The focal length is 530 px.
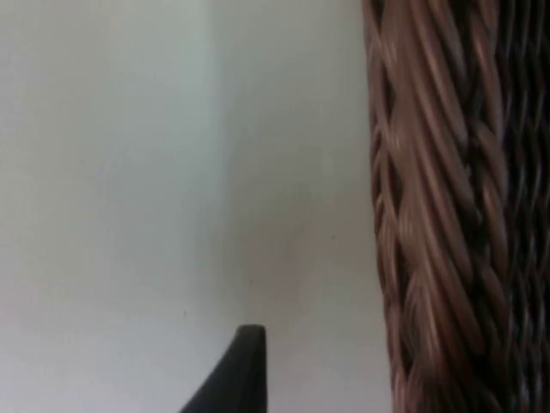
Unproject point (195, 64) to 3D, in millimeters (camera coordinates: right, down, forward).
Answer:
(-22, -41, 143)

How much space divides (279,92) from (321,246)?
4.6 cm

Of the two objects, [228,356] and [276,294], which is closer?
[228,356]

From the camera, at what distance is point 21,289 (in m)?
0.132

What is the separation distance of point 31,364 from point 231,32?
0.101 meters

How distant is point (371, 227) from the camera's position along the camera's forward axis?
161 millimetres

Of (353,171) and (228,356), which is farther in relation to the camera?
(353,171)

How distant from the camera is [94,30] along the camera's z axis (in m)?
0.135

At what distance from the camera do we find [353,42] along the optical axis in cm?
15.7

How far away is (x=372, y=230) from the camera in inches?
6.34

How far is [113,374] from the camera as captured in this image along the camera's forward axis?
5.50 inches

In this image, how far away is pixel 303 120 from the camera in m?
0.153

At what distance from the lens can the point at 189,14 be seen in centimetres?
14.2

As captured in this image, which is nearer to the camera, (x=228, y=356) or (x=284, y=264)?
(x=228, y=356)

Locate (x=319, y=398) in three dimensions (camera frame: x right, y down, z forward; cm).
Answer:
(1.2, 5.4, 15.8)

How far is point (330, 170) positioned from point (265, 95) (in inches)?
1.13

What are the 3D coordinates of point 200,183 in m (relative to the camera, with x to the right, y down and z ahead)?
(-0.021, -0.009, 0.145)

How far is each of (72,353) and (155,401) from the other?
0.083ft

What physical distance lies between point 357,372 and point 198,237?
64 mm

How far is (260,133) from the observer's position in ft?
0.490

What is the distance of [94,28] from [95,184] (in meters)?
0.039
